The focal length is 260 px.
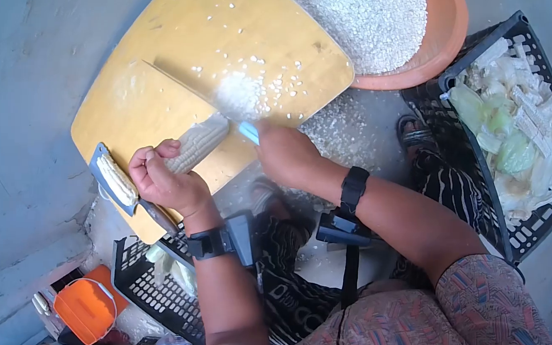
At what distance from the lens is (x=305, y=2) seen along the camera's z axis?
0.49 meters

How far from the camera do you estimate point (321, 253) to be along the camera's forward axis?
0.78 meters

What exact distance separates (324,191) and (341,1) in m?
0.41

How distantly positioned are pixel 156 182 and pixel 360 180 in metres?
0.24

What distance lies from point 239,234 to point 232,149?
185mm

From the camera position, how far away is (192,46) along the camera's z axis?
405 mm

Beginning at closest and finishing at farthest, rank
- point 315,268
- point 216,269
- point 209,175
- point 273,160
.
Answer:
point 216,269, point 273,160, point 209,175, point 315,268

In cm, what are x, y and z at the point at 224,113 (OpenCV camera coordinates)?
(-8.6, -10.0, 41.6)

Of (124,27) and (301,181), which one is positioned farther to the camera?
(124,27)

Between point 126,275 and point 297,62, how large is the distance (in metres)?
0.83

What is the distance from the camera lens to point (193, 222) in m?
0.31

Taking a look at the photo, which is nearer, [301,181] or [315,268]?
[301,181]

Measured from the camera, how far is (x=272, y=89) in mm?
398

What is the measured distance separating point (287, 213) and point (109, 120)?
1.772 feet

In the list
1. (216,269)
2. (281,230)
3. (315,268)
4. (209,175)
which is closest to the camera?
(216,269)

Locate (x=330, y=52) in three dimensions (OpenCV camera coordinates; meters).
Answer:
(0.089, -0.189, 0.365)

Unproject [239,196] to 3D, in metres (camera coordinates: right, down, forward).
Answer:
(-0.118, 0.077, 0.814)

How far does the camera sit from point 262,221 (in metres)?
0.60

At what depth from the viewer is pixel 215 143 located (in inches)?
14.85

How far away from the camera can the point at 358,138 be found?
678 mm

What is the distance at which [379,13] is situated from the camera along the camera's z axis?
469 millimetres

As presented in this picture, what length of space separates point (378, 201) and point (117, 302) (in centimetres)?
124.1
